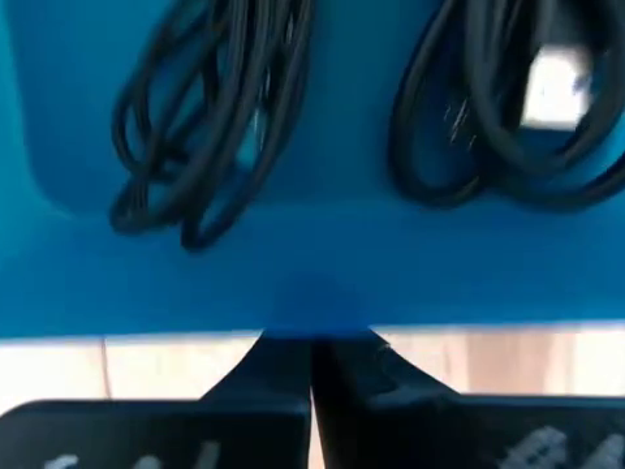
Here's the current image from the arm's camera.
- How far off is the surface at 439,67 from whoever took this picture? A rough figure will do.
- 110 mm
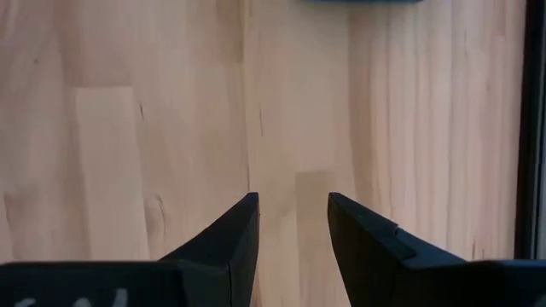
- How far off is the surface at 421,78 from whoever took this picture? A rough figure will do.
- 314 mm
